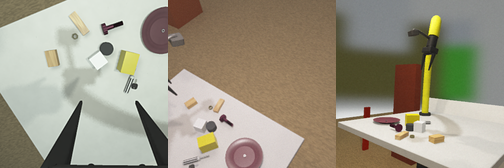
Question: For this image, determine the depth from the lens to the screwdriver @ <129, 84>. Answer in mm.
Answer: 469

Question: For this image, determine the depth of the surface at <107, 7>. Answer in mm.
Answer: 398

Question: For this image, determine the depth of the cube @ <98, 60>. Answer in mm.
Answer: 416

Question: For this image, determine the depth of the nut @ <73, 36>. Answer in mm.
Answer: 429

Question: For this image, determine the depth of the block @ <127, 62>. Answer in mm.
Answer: 394

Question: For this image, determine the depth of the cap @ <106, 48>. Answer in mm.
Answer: 416

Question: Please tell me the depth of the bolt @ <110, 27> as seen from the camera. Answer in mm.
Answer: 395

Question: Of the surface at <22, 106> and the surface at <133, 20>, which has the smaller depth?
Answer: surface at <133, 20>

